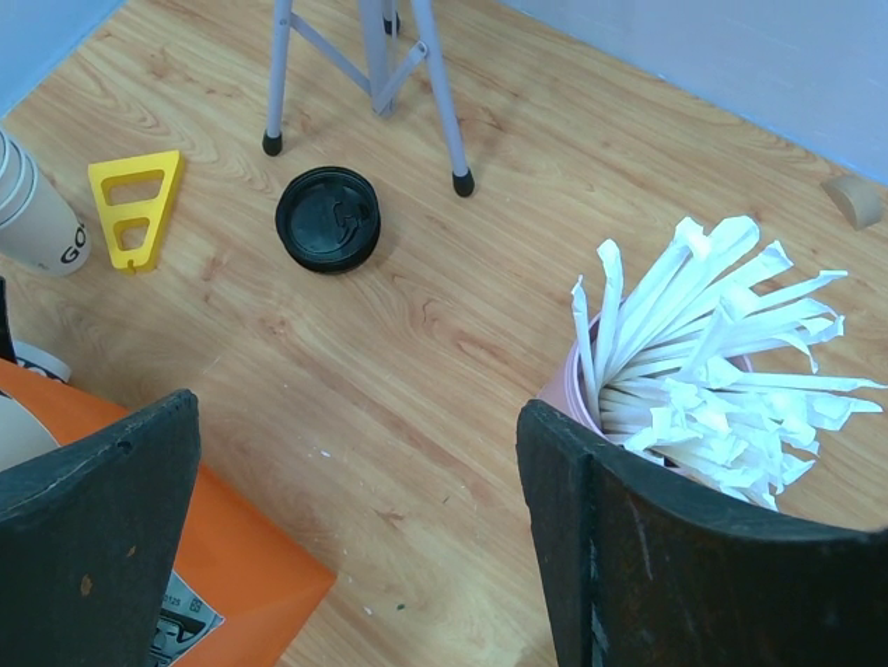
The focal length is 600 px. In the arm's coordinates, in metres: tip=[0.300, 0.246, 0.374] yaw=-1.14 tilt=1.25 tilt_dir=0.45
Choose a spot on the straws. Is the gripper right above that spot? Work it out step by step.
Straws: pixel (703, 337)
Going straight down, the gripper lands at: (407, 518)
Error right in the picture ≈ 0.167 m
Error up in the picture ≈ 0.075 m
Picture right, in the arm's axes = (cos(yaw), sin(yaw)) = (cos(-1.14), sin(-1.14)) = (0.418, -0.909)
Picture up, in the arm's axes = (-sin(yaw), cos(yaw)) = (0.909, 0.418)
Move = error right · picture right + error up · picture up = 0.167 · (0.418, -0.909) + 0.075 · (0.909, 0.418) = (0.138, -0.120) m
New position = tip + move = (0.300, 0.246) + (0.138, -0.120) = (0.438, 0.126) m
Length of the move = √(0.138² + (-0.120)²) = 0.183 m
Lined up (within 0.02 m)? 0.183 ≥ 0.02, so no
